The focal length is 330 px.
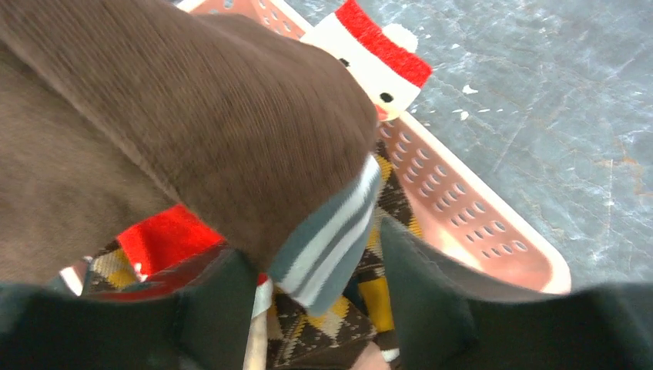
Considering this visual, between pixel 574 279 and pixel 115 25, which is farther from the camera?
pixel 574 279

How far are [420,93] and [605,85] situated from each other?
155 mm

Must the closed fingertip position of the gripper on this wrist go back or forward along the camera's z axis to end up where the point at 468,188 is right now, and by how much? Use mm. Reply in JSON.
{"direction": "forward", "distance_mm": 37}

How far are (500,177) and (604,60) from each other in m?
0.145

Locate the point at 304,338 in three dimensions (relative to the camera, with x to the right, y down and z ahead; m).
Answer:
(-0.012, 0.086, 0.187)

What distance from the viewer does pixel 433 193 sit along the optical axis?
0.752 feet

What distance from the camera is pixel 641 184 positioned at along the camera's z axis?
0.256m

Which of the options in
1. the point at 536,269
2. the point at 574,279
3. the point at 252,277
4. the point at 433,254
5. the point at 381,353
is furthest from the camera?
the point at 574,279

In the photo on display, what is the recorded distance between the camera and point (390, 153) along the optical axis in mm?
239

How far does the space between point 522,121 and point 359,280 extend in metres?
0.197

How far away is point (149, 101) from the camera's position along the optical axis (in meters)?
0.076

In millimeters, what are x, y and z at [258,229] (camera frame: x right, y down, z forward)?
(-20, 13, 102)

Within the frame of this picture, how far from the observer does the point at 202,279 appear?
8.0 cm

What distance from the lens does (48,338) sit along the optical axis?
0.038 metres

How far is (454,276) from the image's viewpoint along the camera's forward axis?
81 mm

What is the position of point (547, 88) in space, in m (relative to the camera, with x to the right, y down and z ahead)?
(0.192, -0.084, 0.284)

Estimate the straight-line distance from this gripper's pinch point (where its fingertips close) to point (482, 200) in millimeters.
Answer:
95

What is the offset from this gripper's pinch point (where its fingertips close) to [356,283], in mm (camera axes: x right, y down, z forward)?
(21, 43, 56)

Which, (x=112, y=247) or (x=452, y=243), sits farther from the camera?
(x=452, y=243)

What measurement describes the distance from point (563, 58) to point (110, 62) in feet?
1.140

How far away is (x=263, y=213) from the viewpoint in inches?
3.97

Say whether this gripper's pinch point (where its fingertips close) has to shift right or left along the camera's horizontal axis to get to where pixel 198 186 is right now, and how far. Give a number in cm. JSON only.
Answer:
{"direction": "left", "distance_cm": 3.2}

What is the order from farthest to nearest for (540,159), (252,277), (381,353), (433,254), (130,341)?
(540,159), (381,353), (252,277), (433,254), (130,341)

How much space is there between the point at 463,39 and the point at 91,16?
31.0 cm

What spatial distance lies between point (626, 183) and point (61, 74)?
1.135 feet

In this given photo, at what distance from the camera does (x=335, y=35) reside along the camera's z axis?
0.205 metres

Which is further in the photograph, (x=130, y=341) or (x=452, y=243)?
(x=452, y=243)
